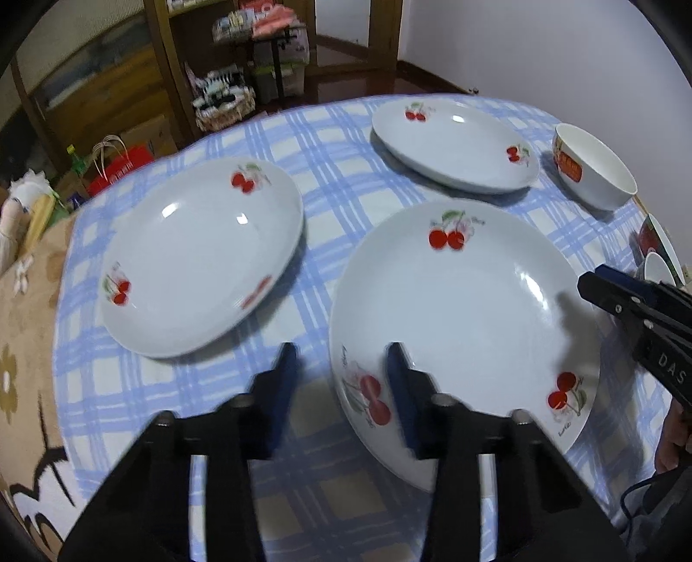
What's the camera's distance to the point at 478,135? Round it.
27 cm
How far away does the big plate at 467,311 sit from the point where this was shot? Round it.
16 cm
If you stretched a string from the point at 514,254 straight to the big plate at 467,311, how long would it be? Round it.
7 cm
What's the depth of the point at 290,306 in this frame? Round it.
17 cm
